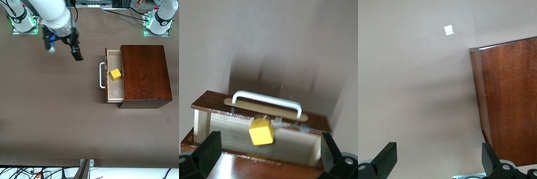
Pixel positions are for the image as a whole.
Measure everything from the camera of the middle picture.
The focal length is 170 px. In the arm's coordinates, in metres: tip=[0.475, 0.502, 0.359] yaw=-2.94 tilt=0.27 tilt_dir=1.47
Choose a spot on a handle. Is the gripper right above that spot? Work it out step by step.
Handle: pixel (266, 100)
Where the gripper would land: (289, 49)
Gap right in the image ≈ -0.048 m
Gap up in the image ≈ -0.089 m
Image right, in the arm's axes = (cos(yaw), sin(yaw)) = (cos(-2.94), sin(-2.94)) = (-0.980, -0.200)
Image up, in the arm's axes = (-sin(yaw), cos(yaw)) = (0.200, -0.980)
Move = gap right · image right + gap up · image up = -0.048 · (-0.980, -0.200) + (-0.089) · (0.200, -0.980) = (0.029, 0.097) m
Goal = tip + move = (0.475, 0.502) + (0.029, 0.097) = (0.504, 0.599) m
Distance to move = √(0.029² + 0.097²) = 0.101 m
Lined up (within 0.02 m)? 0.101 ≥ 0.02, so no
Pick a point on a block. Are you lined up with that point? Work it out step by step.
Block: pixel (262, 132)
Where the gripper would land: (289, 49)
Gap right in the image ≈ -0.059 m
Gap up in the image ≈ -0.168 m
Image right, in the arm's axes = (cos(yaw), sin(yaw)) = (cos(-2.94), sin(-2.94)) = (-0.980, -0.200)
Image up, in the arm's axes = (-sin(yaw), cos(yaw)) = (0.200, -0.980)
Move = gap right · image right + gap up · image up = -0.059 · (-0.980, -0.200) + (-0.168) · (0.200, -0.980) = (0.024, 0.176) m
Goal = tip + move = (0.475, 0.502) + (0.024, 0.176) = (0.499, 0.678) m
Distance to move = √(0.024² + 0.176²) = 0.178 m
Lined up (within 0.02 m)? 0.178 ≥ 0.02, so no
